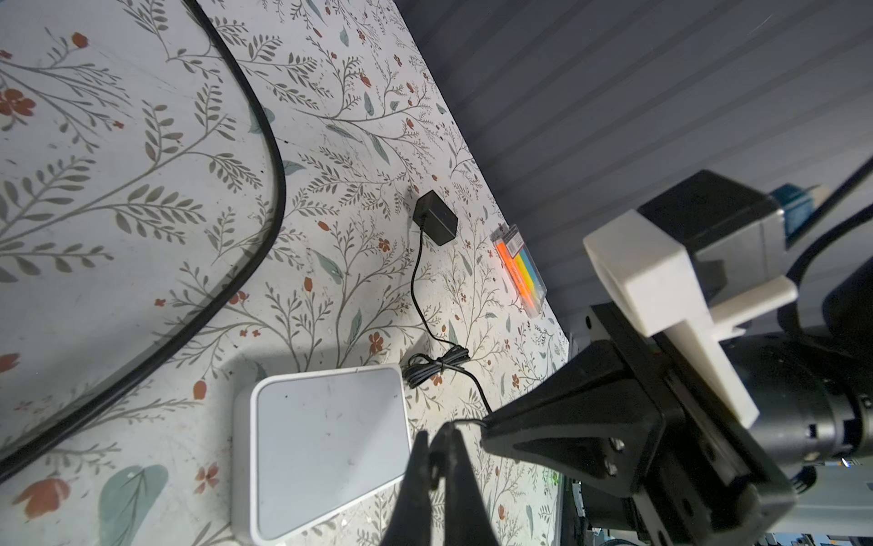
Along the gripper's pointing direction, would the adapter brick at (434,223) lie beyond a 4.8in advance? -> yes
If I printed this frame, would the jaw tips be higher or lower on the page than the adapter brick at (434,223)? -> lower
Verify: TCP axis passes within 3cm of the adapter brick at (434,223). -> yes
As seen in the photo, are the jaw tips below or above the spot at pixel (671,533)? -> above
